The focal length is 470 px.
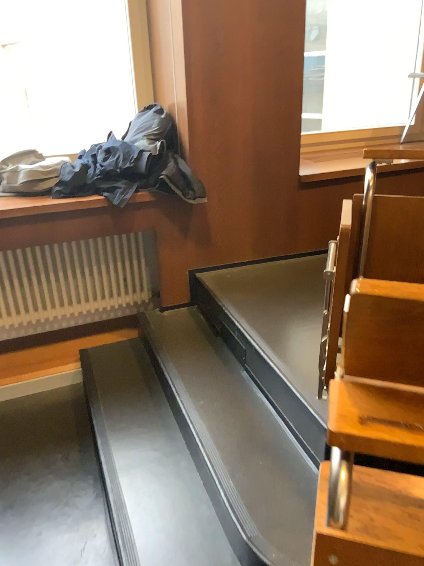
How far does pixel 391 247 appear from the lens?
1.18 meters

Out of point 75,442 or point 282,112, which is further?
point 282,112

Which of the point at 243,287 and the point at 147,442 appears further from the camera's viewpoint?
the point at 243,287

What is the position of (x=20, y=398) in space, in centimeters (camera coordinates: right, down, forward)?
(-96, 61, 235)

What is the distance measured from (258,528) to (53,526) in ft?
2.71

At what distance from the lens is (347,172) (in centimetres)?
260

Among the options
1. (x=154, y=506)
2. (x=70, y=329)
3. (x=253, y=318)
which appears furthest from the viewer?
(x=70, y=329)

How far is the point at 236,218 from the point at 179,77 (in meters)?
0.74

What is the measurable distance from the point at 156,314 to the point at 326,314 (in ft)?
4.96

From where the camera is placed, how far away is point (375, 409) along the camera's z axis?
1.79ft

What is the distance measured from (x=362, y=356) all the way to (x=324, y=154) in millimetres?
2704

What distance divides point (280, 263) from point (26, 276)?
1.39 m

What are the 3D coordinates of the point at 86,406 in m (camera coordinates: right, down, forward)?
(-0.60, 0.62, 2.25)

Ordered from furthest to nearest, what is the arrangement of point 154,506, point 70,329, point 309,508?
point 70,329, point 154,506, point 309,508

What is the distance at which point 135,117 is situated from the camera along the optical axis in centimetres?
243

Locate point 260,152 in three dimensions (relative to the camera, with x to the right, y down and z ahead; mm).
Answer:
(248, -622, 2357)

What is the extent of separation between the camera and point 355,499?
25.2 inches

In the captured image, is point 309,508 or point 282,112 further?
point 282,112

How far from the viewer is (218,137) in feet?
7.45

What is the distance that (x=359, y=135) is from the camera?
3389 mm

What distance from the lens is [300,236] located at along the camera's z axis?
8.71 feet

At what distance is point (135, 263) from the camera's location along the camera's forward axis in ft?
8.75

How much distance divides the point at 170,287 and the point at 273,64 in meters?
1.21
